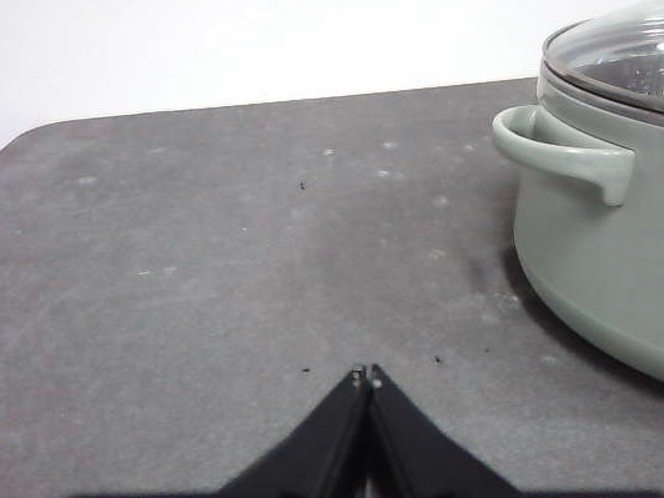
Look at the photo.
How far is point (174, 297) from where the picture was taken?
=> Roughly 15.2 inches.
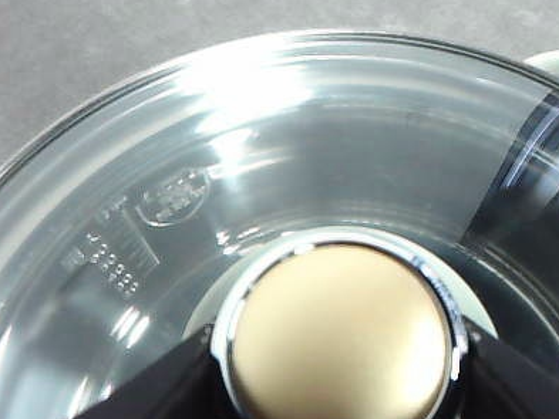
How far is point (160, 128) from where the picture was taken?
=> Roughly 8.5 inches.
